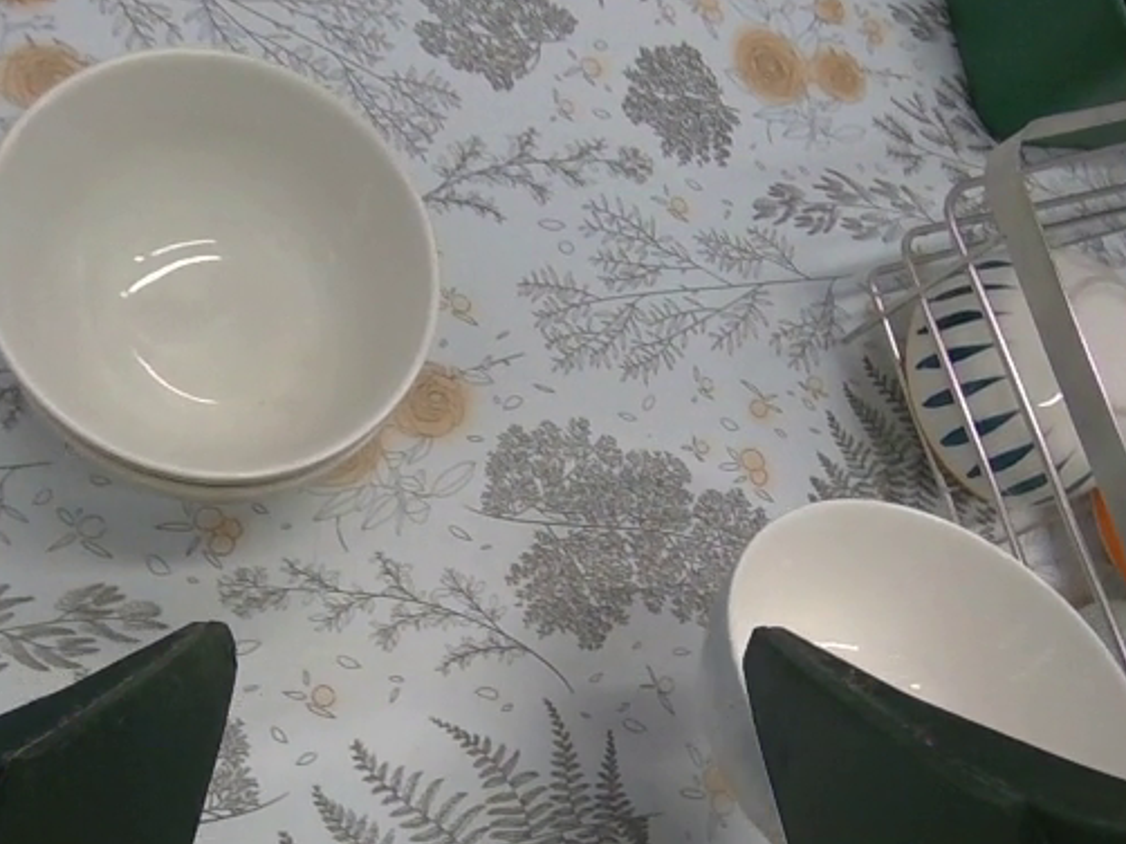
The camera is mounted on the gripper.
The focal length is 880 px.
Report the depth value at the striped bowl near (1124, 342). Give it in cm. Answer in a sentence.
The camera is 34.0 centimetres from the striped bowl near (1124, 342).

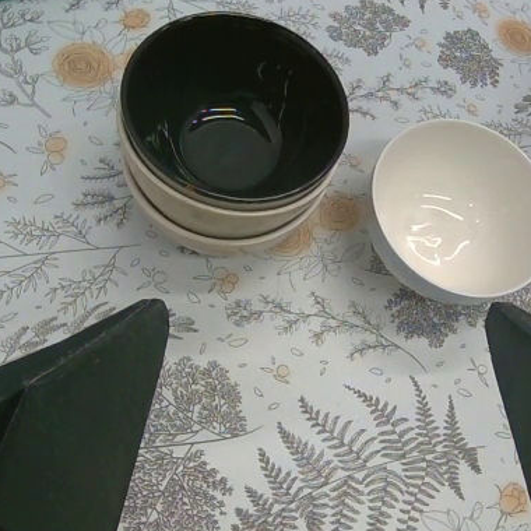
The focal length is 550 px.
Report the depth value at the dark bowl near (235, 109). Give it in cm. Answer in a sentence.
The camera is 31.4 centimetres from the dark bowl near (235, 109).

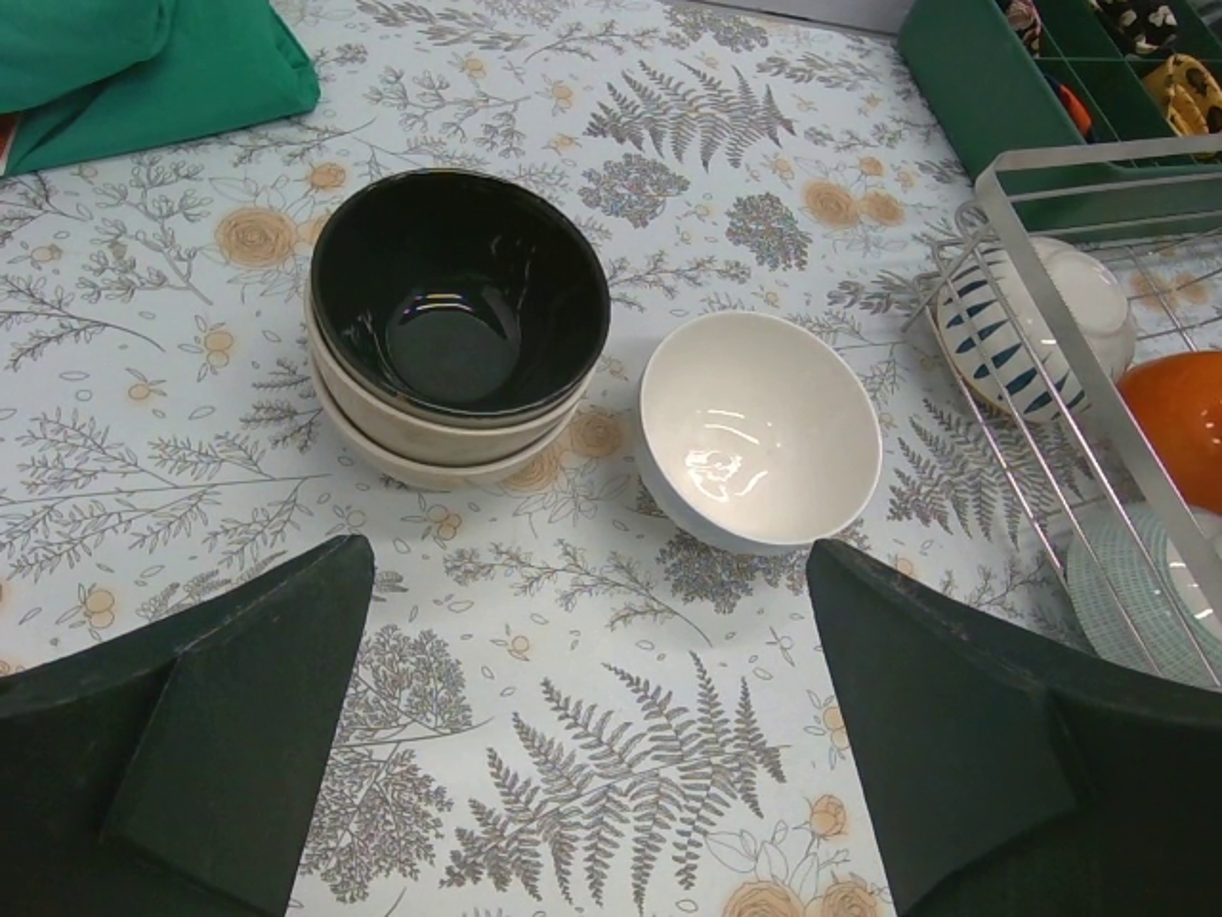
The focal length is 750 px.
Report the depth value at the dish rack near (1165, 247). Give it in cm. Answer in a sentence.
The camera is 57.0 centimetres from the dish rack near (1165, 247).

